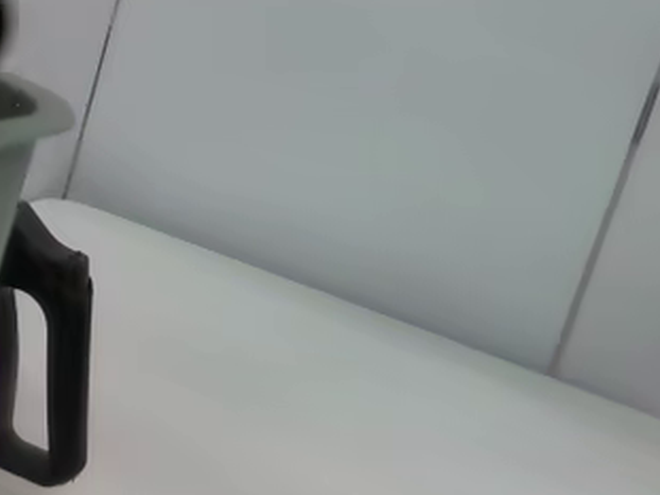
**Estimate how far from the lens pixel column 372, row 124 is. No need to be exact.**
About 928 mm.

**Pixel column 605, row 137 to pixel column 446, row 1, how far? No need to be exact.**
Straight line: 145 mm.

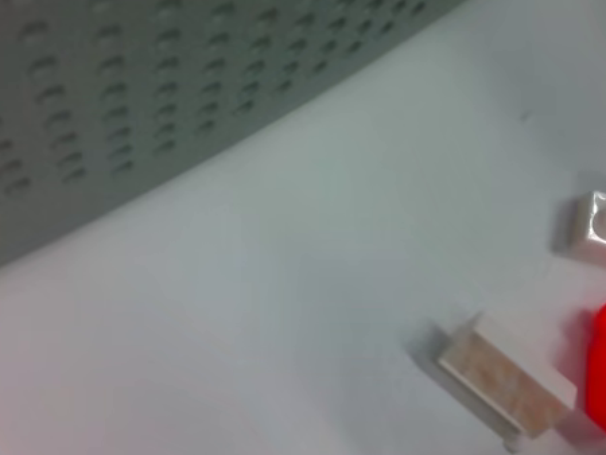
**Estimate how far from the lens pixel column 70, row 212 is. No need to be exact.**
About 185 mm.

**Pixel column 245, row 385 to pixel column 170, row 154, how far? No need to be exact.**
Straight line: 62 mm.

